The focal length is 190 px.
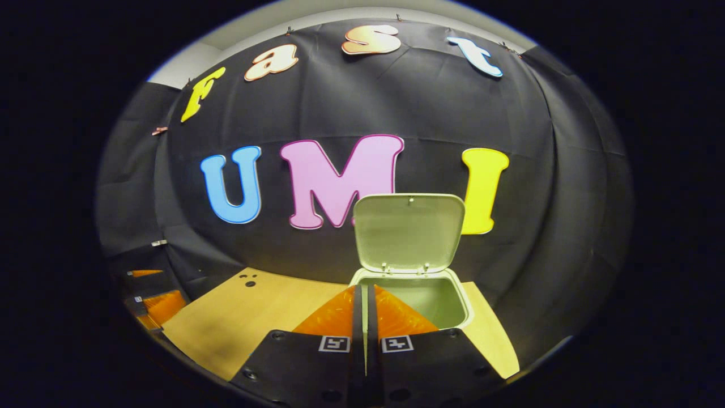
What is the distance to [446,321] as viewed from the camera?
0.256 metres

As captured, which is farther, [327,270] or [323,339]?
[327,270]

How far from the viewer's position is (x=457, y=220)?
0.288 metres

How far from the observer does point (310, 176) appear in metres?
0.488

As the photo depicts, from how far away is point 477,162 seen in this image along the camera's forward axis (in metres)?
0.419

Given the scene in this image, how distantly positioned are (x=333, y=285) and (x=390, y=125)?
26.73 inches

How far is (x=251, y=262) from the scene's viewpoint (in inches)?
28.50

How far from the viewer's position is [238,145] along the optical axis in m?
0.477

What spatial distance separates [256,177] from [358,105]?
395 mm

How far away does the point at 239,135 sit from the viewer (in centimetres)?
46.4

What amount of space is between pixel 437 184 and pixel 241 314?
81.2cm

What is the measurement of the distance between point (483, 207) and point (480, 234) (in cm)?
10.9

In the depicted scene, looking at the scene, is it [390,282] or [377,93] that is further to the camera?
[377,93]

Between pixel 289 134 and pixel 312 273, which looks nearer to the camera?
pixel 289 134

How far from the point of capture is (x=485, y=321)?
36.1cm

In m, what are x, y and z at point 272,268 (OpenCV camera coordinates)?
(-0.414, 0.307, 0.720)

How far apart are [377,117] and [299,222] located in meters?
0.419

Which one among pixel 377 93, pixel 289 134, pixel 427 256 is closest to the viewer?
pixel 427 256

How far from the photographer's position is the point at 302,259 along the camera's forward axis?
0.639 m

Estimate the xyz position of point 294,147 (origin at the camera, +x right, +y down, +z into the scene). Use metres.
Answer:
(-0.193, -0.200, 0.465)

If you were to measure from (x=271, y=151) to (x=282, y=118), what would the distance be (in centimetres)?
11.8

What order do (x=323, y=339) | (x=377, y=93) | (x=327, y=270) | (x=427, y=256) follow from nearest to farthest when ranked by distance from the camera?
(x=323, y=339), (x=427, y=256), (x=377, y=93), (x=327, y=270)

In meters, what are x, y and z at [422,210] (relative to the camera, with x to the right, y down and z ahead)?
(0.102, 0.002, 0.299)
